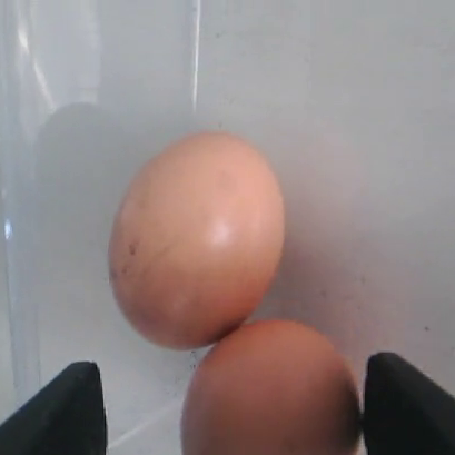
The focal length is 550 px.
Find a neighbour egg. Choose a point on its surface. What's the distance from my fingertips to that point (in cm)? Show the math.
Where the fingertips would meet: pixel (232, 399), depth ≈ 12.0 cm
Neighbour egg: pixel (196, 240), depth ≈ 11.8 cm
Ahead = object depth − fingertip depth = 11.8 − 12.0 = -0.2 cm
Right of the fingertips ≈ -0.8 cm
Down from the fingertips ≈ -3.5 cm
Straight-line distance = √(ahead² + right² + down²) = √((-0.2)² + (-0.8)² + (-3.5)²) = 3.6 cm
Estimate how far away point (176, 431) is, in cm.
20.9
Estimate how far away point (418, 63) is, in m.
0.122
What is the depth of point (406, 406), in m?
0.095
